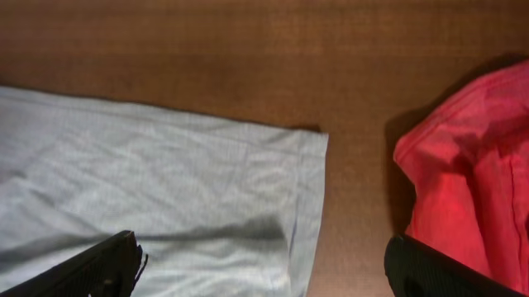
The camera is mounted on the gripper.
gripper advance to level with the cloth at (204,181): 4.8 inches
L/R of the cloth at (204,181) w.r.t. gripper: left
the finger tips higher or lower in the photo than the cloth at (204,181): lower
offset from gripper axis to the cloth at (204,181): 1.9 inches left and 1.9 inches down
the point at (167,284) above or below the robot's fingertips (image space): below
